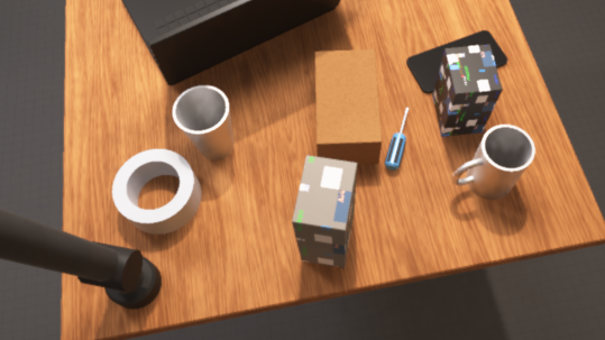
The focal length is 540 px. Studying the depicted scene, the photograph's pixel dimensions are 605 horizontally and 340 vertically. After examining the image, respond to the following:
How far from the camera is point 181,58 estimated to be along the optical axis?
31.54 inches

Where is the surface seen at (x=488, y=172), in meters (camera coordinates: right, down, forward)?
(0.251, 0.003, 0.715)

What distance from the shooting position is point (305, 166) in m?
0.643

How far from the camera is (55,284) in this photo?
1.569 meters

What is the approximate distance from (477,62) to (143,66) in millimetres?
542

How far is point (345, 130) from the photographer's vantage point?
76.3 cm

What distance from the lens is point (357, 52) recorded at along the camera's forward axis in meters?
0.820

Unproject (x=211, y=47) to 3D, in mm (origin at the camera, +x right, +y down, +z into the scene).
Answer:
(-135, -184, 821)

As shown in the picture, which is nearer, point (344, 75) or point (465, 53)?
point (465, 53)

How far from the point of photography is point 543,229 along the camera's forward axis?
2.474 ft

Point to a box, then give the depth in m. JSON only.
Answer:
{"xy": [466, 90], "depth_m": 0.722}

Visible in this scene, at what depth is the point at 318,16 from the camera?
3.087ft

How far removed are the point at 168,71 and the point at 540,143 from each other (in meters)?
0.577

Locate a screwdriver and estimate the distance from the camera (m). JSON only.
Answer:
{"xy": [396, 148], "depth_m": 0.801}

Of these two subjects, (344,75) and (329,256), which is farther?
(344,75)

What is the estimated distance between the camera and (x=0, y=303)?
155.6 cm

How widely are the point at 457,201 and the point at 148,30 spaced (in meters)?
0.587

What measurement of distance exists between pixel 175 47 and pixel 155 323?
1.231ft

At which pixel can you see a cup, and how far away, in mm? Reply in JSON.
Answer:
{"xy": [203, 116], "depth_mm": 820}
